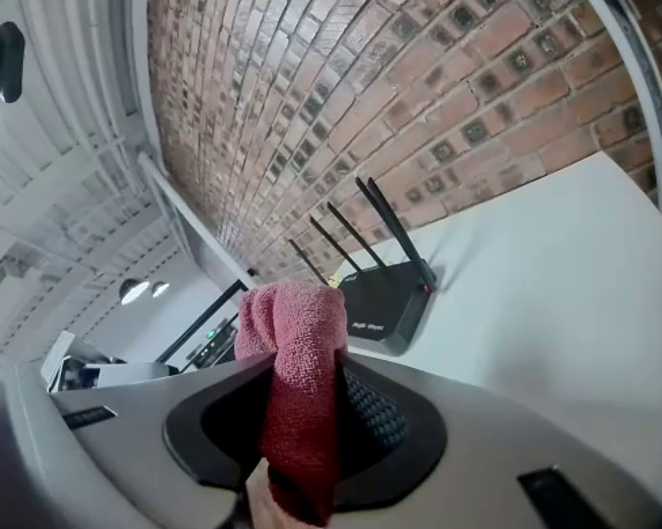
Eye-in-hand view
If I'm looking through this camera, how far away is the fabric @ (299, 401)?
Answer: 0.080 metres
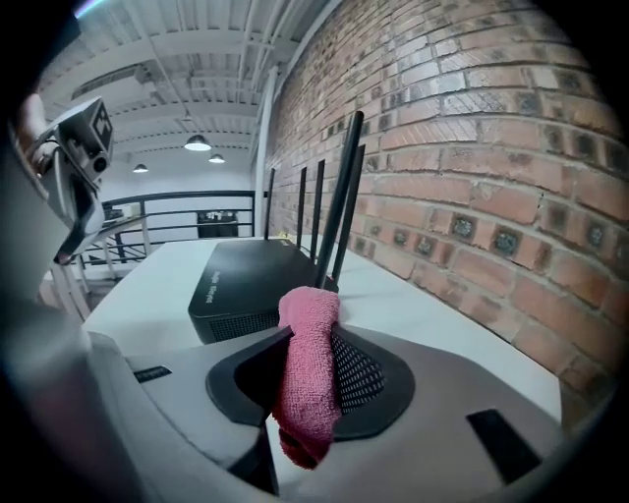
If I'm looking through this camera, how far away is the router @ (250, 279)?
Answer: 0.187 metres
